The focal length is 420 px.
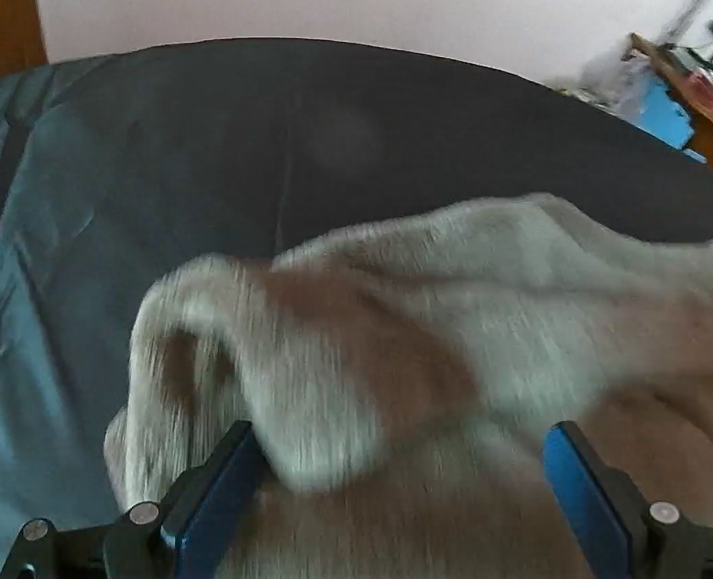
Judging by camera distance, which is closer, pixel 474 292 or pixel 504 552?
pixel 504 552

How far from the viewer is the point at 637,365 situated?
152mm

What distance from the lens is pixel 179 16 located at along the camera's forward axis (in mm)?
1115

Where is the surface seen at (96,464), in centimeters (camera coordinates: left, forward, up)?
(10.7, 13.5, -6.7)

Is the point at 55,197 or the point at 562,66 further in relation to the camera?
the point at 562,66

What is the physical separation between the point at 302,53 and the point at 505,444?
0.299 meters

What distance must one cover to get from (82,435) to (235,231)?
0.120 meters

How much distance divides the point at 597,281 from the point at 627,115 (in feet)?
5.311

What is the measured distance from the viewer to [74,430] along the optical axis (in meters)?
0.139

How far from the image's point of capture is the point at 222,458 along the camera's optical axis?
0.091 metres

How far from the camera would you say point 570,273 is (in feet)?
0.590

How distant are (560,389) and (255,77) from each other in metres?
0.270

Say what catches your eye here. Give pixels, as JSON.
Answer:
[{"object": "bed", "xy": [34, 255]}]

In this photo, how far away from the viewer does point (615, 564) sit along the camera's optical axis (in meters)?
0.056

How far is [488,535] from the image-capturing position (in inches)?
4.33

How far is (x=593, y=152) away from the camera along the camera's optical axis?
1.028 ft

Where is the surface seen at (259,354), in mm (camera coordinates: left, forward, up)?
(27, 113, -18)

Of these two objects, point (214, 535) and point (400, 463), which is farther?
point (400, 463)
